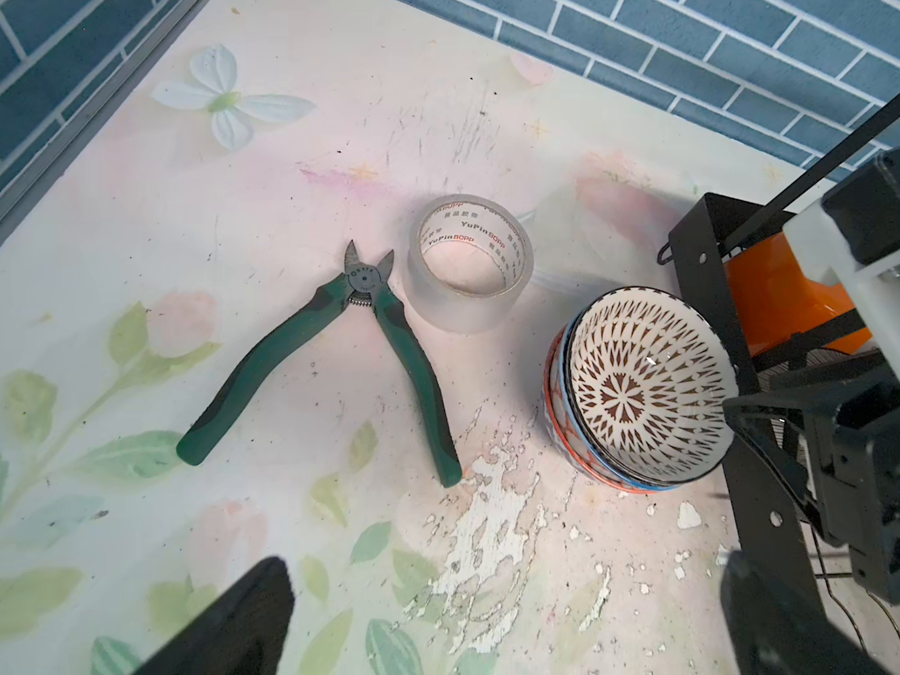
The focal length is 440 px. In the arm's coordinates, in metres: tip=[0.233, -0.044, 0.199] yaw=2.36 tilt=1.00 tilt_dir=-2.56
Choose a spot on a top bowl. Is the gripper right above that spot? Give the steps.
Top bowl: at (651, 384)
Going straight down, the gripper lands at: (393, 579)
Error right in the picture ≈ 0.162 m
Error up in the picture ≈ 0.110 m
Picture right, in the arm's axes = (cos(yaw), sin(yaw)) = (cos(2.36), sin(2.36)) = (-0.710, 0.704)
Picture up, in the arm's axes = (-sin(yaw), cos(yaw)) = (-0.704, -0.710)
Move = error right · picture right + error up · picture up = 0.162 · (-0.710, 0.704) + 0.110 · (-0.704, -0.710) = (-0.192, 0.036) m
Target = tip + move = (0.233, -0.044) + (-0.192, 0.036) = (0.041, -0.008) m
Distance to move = √((-0.192)² + 0.036²) = 0.195 m
Lined up (within 0.02 m)? 0.195 ≥ 0.02, so no
